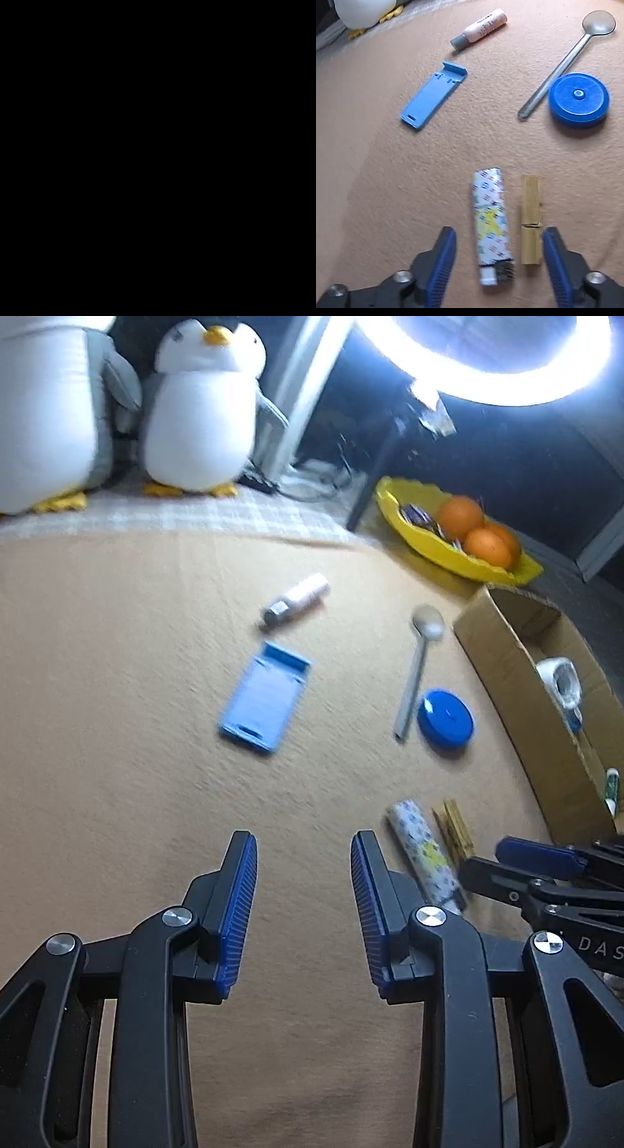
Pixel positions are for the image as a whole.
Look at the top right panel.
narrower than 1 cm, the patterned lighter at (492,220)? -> Nope.
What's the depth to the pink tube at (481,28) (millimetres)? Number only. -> 225
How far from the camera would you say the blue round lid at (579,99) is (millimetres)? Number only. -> 164
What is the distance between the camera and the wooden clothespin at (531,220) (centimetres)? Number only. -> 14.9
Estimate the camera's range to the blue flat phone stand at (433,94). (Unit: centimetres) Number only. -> 21.9
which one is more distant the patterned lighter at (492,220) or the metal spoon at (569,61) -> metal spoon
